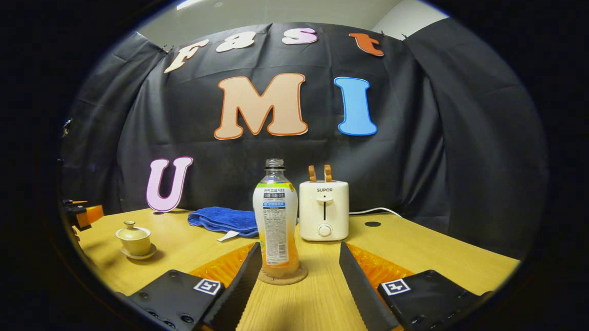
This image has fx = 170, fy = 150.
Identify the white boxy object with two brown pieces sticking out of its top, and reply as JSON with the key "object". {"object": "toaster"}
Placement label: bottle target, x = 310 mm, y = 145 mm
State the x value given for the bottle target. 310 mm
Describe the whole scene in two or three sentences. A light wooden table stands in front of a black cloth backdrop decorated with large colorful letters. On the table are a bottle on a round coaster, a white toaster with two brown slices sticking out, a blue cloth and a small lidded cup on a saucer. Two dark gripper fingers with orange parts reach in from the bottom of the view.
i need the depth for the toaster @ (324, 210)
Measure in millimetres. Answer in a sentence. The distance from the camera to the toaster @ (324, 210) comes out to 391 millimetres.
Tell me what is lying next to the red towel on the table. The towel on the table is blue, not red, and the bottle and toaster are near it.
